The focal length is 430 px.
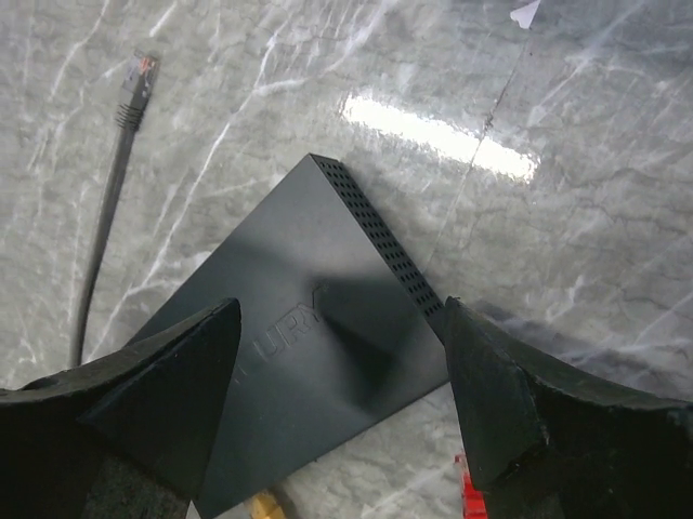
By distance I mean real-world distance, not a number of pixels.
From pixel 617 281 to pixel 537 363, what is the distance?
7.6 cm

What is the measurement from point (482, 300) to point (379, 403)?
2.18 inches

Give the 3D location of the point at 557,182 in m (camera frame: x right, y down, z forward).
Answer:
(0.071, -0.026, 0.149)

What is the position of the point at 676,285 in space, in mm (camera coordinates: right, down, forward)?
(103, 9, 135)

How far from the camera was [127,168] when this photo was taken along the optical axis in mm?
252

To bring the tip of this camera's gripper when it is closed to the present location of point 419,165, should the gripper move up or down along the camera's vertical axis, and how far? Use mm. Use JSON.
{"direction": "up", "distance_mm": 55}

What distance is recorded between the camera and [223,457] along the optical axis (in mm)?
197

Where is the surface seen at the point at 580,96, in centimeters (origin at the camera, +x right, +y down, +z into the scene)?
(7.7, -5.4, 14.3)

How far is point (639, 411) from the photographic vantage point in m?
0.044

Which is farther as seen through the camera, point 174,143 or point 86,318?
point 86,318

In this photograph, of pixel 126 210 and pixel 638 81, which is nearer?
pixel 638 81

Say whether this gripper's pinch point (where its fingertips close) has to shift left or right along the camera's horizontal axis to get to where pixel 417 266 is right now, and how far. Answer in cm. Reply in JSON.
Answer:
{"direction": "right", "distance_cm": 3.1}

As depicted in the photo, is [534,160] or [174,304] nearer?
[534,160]

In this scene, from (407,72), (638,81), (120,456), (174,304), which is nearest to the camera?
(120,456)

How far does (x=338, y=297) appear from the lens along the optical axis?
16.3 centimetres

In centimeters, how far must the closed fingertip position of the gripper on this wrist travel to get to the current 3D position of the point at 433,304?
3.8

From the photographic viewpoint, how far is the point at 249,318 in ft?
0.603

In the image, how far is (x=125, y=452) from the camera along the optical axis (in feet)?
0.250

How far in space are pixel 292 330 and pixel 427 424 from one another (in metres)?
0.068

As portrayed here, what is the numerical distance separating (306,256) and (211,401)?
0.219ft

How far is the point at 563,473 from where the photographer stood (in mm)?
63

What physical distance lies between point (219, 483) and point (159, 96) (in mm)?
204

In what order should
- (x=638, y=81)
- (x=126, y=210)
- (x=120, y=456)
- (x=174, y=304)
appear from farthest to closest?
(x=126, y=210) → (x=174, y=304) → (x=638, y=81) → (x=120, y=456)

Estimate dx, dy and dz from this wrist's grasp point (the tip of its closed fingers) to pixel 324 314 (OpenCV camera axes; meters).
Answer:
(-0.006, 0.004, 0.017)

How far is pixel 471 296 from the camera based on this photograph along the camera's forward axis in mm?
165

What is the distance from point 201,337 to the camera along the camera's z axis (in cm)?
11.3

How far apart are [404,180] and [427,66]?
0.045 metres
